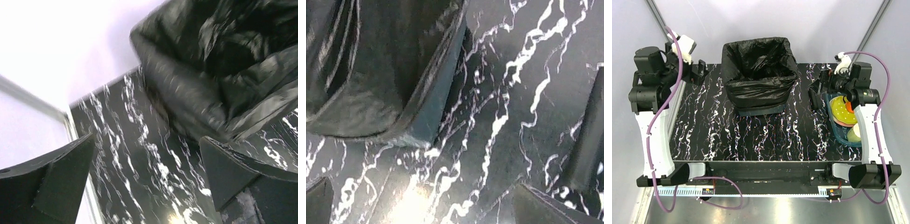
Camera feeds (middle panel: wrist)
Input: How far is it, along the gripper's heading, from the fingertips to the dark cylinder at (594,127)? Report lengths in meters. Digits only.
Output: 0.182
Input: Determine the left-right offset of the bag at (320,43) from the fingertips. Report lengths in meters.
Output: left 0.055
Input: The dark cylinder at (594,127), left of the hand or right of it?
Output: right
